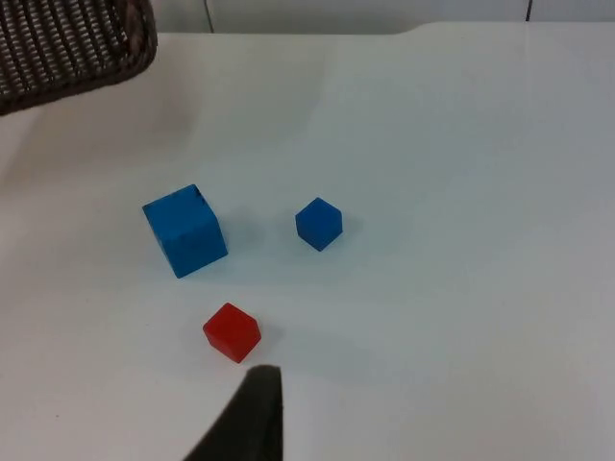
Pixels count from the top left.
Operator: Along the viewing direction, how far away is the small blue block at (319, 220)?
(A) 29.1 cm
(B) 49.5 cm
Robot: B
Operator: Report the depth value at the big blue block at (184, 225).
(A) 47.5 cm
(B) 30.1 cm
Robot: A
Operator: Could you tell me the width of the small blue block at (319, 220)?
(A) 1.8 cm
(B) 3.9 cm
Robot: B
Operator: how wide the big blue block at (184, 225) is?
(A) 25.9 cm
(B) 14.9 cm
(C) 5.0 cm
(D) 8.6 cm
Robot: C
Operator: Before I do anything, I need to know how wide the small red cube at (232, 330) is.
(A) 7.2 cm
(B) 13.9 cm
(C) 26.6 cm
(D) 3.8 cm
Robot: D
